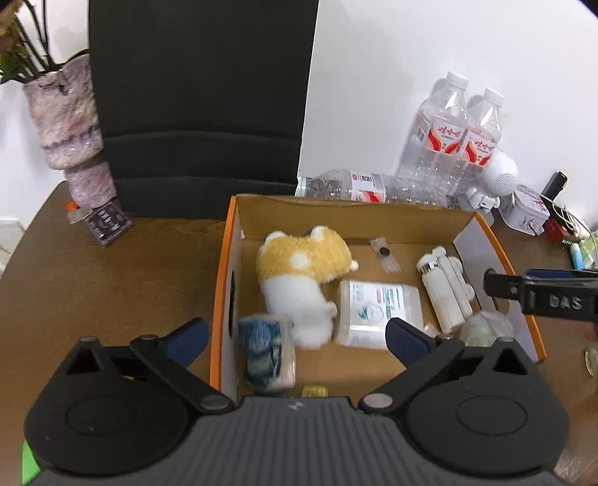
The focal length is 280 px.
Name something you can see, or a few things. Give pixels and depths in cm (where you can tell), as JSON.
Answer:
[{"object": "vase", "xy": [71, 123]}, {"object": "orange-rimmed cardboard box", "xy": [224, 269], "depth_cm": 23.2}, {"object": "blue patterned packet", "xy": [264, 351], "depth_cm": 22.2}, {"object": "white tissue pack", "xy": [378, 310], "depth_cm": 25.2}, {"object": "black paper bag", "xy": [202, 94], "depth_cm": 24.2}]

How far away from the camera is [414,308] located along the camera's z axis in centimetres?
25.6

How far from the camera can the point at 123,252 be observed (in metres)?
0.32

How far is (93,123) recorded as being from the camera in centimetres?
26.3

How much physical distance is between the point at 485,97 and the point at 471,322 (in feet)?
1.04

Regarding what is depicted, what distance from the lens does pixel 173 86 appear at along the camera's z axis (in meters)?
0.23

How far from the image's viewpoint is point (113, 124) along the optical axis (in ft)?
0.83

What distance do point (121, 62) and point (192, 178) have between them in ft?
0.56

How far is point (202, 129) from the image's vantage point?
27.2 centimetres

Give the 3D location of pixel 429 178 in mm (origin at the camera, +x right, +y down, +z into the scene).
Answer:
(209, -118, 401)

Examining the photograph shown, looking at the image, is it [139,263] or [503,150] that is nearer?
[139,263]

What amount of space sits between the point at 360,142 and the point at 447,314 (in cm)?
28.4

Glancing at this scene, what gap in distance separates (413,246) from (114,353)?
1.214ft

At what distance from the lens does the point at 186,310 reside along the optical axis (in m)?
0.28

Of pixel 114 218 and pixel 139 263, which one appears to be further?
pixel 114 218

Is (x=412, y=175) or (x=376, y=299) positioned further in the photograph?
(x=412, y=175)

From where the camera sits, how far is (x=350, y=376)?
0.823ft

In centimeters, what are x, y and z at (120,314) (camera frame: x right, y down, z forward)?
(-20.0, 7.0, 26.3)
